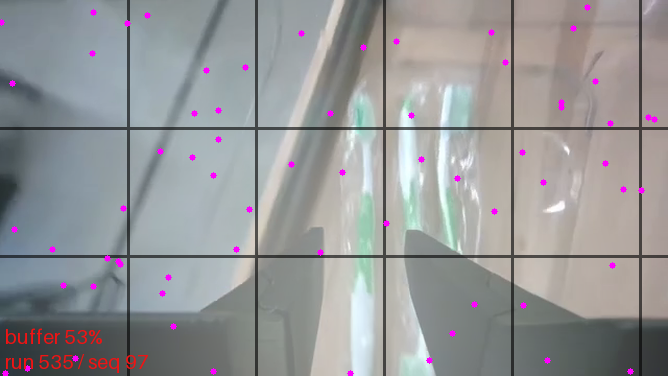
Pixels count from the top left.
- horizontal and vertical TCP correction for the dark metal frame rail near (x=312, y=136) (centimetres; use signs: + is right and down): -2.7, -1.1
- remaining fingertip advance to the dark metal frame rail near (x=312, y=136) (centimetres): 13.4
